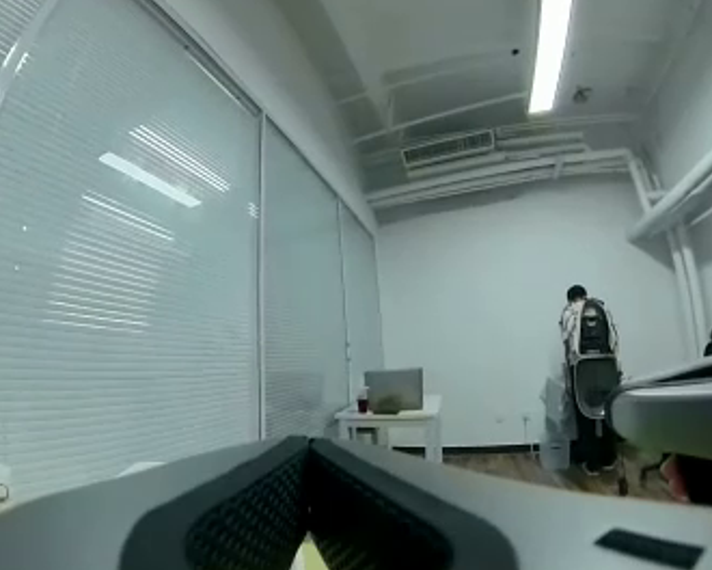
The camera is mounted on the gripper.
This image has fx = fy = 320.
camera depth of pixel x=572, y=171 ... 293.1 cm
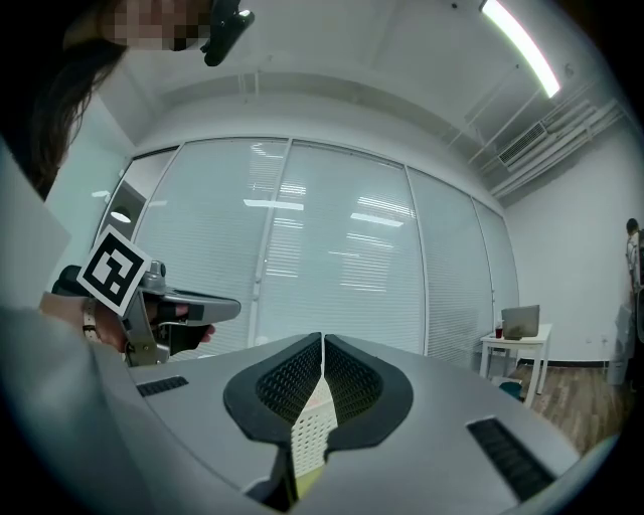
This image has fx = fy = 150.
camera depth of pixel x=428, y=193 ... 119.2 cm
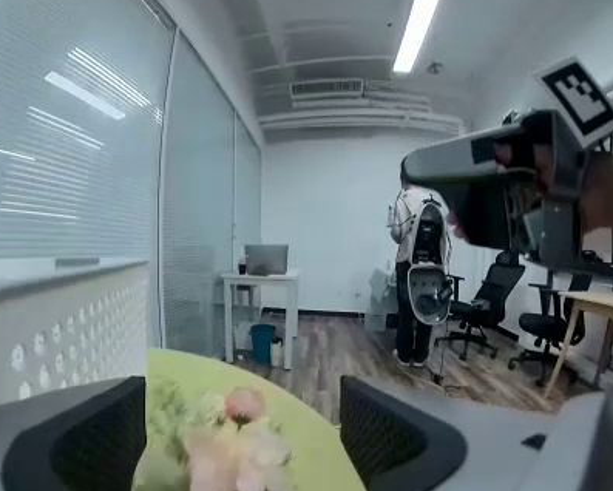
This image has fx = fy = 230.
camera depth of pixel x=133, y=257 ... 82.3 cm
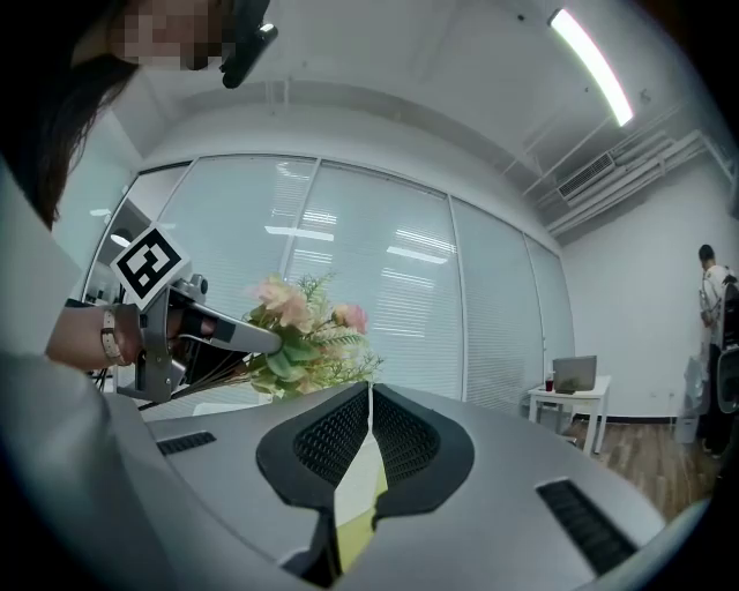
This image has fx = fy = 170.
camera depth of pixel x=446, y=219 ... 121.2 cm
